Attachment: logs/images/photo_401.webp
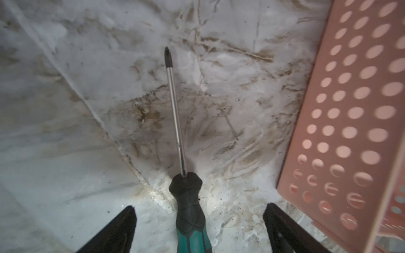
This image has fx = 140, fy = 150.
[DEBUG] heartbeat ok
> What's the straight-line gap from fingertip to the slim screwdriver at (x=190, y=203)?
1.0 inches
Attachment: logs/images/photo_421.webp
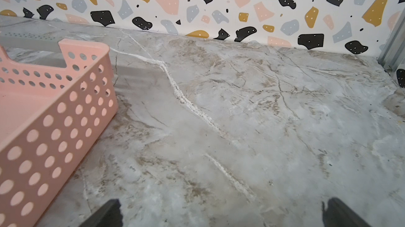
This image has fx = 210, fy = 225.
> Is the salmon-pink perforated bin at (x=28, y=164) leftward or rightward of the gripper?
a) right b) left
b)
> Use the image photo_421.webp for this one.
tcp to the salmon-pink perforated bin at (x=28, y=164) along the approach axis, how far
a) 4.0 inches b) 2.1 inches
b)
